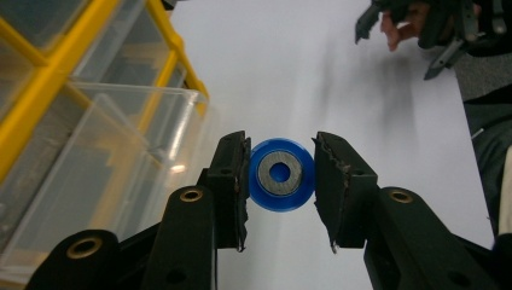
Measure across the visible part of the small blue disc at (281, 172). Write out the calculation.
Real size ≈ 2.4 cm
Edge pixels: (281, 139), (281, 210)
Size in the image = 210 - 139 = 71 px
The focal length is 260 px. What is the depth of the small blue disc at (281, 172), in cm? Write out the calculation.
Distance = focal length · real size / size in the image = 260 · 2.4 / 71 = 8.8 cm
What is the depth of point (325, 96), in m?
0.387
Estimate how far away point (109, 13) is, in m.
0.209
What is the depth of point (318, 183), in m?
0.090
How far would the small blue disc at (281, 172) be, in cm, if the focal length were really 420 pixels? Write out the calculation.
Distance = focal length · real size / size in the image = 420 · 2.4 / 71 = 14.2 cm
